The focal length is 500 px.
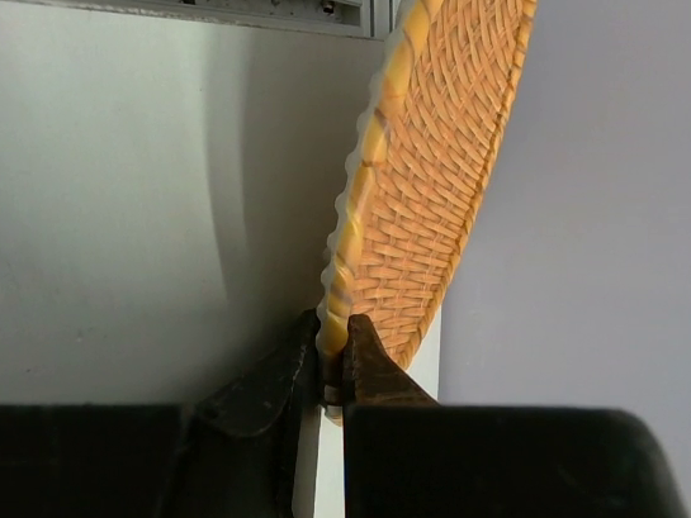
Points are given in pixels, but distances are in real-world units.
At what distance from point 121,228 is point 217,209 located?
26 millimetres

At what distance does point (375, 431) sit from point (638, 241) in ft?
1.019

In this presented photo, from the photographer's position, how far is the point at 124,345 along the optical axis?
86mm

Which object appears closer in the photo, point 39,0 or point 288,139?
point 39,0

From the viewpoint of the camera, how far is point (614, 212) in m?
0.290

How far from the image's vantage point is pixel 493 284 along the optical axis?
33.7 cm

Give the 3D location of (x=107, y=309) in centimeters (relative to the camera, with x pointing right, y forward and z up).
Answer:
(-3.9, 8.2, -0.8)

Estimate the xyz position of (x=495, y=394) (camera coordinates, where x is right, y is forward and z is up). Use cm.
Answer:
(11.3, 37.0, -10.2)

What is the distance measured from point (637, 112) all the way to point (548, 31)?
65mm

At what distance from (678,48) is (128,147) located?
276mm

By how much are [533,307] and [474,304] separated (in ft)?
0.128

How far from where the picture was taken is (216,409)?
76 mm

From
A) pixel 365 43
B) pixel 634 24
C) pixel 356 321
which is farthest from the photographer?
pixel 634 24

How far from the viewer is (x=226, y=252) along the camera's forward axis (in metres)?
0.111

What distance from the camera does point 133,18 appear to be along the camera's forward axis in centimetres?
8.2

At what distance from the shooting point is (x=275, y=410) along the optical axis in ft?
0.244

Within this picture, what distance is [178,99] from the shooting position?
9.3 centimetres

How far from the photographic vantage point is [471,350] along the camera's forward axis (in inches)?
14.32

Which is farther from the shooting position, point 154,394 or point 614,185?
point 614,185

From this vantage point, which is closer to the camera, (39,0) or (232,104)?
(39,0)

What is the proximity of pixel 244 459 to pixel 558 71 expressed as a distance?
0.287 metres

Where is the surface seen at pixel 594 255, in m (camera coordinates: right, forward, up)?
(0.154, 0.304, 0.002)

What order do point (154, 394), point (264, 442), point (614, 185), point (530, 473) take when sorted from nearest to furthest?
point (530, 473)
point (264, 442)
point (154, 394)
point (614, 185)
